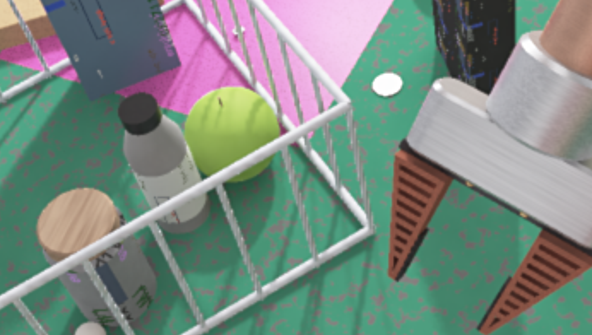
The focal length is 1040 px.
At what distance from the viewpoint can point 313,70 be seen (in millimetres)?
708

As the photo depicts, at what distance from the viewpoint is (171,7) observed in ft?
3.262

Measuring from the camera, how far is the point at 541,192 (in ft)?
1.858

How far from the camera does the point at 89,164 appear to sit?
899mm

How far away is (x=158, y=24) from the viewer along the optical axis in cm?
90.7

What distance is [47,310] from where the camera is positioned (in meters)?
0.814

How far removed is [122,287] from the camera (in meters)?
0.754

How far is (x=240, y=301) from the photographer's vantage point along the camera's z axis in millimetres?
778
